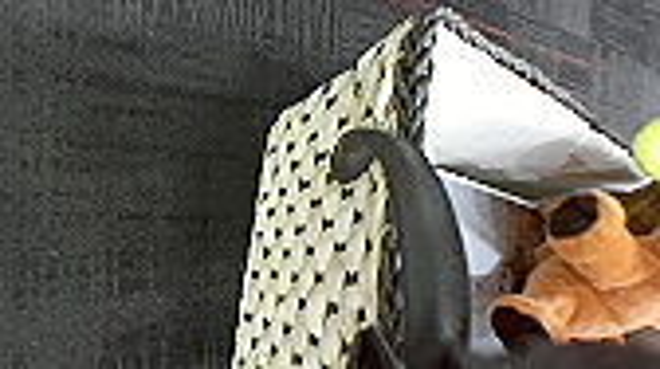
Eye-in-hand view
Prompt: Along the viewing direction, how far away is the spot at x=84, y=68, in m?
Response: Roughly 0.306m from the viewpoint.

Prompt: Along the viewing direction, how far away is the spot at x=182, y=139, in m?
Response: Roughly 0.350m from the viewpoint.

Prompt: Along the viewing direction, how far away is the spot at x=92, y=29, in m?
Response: Roughly 0.307m from the viewpoint.

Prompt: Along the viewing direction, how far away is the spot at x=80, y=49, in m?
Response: Roughly 0.304m from the viewpoint.

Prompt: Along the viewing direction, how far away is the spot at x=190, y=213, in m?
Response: Roughly 0.357m from the viewpoint.

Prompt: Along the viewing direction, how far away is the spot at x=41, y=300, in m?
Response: Roughly 0.298m from the viewpoint.

